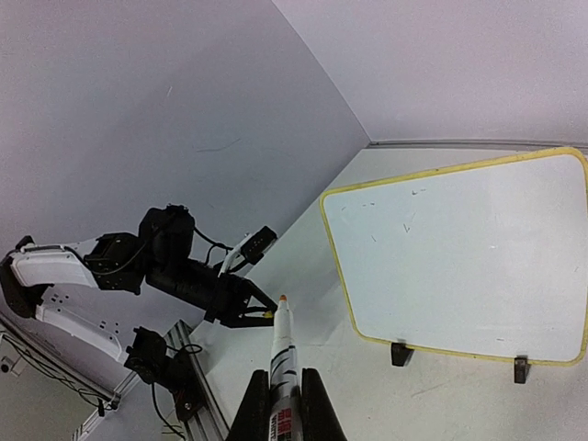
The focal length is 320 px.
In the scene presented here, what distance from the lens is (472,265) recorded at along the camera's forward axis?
26.6 centimetres

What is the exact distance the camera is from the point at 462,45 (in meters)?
0.465

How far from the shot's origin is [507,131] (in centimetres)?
52.8

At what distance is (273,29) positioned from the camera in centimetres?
73.5

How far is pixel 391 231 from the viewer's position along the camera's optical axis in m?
0.325

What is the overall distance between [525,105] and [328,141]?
0.534m

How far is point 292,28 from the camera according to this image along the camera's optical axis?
2.478 feet

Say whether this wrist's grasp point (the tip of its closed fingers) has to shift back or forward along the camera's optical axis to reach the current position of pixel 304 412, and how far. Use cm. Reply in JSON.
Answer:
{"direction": "back", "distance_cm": 1.8}

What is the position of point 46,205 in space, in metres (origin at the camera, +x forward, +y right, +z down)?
(0.567, -0.539, -0.036)

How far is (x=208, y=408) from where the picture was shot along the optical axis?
496 millimetres

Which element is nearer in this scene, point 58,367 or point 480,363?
point 480,363

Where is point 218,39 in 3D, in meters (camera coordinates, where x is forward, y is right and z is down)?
(0.678, -0.169, -0.448)

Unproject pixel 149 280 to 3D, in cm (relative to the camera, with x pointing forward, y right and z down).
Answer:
(40.3, -19.0, 8.2)

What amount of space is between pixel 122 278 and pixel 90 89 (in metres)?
0.468

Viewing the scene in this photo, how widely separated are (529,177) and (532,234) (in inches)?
1.95

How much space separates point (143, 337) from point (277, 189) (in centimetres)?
48.6

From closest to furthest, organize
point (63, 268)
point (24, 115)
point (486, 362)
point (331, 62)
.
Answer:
point (486, 362), point (63, 268), point (24, 115), point (331, 62)

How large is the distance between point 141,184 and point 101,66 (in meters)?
0.294

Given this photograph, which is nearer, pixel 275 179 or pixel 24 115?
pixel 24 115

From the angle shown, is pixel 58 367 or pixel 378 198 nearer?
pixel 378 198

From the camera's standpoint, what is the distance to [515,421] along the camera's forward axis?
219mm

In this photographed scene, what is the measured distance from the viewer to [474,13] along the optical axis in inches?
15.50

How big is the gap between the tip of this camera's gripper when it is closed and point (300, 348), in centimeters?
43.5

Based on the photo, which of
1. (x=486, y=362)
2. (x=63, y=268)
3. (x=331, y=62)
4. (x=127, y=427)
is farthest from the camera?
(x=331, y=62)

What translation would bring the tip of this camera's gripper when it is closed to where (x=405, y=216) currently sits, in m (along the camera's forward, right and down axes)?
(0.211, 0.117, -0.056)

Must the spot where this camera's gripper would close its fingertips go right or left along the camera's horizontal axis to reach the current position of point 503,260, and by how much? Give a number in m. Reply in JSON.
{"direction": "right", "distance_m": 0.194}

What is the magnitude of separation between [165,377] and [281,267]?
1.143 feet
